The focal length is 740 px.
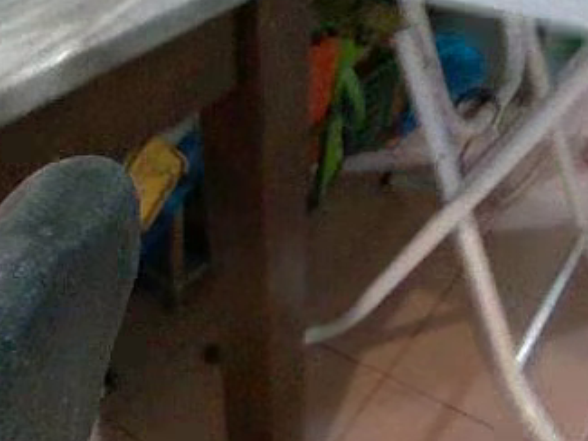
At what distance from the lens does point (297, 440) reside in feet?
2.752

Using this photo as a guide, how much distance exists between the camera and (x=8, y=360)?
6.3 cm

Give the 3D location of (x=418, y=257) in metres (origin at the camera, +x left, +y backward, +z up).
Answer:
(-0.147, -0.866, -0.042)

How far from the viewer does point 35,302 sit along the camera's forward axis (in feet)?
0.224

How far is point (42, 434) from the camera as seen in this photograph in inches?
2.84

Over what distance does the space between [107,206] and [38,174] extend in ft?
0.035

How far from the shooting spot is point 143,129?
405 mm

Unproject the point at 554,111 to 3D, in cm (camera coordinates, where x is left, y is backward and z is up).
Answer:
(-26.8, -73.9, 11.3)

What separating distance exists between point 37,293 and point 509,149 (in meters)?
0.728

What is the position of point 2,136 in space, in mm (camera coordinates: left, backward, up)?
(124, -316, 36)

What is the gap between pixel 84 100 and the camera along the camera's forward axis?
35.3cm

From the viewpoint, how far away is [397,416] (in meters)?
1.033

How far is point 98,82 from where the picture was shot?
356mm

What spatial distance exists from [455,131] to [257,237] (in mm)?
318

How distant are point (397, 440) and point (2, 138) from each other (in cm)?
80.3

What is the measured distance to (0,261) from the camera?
0.071 metres
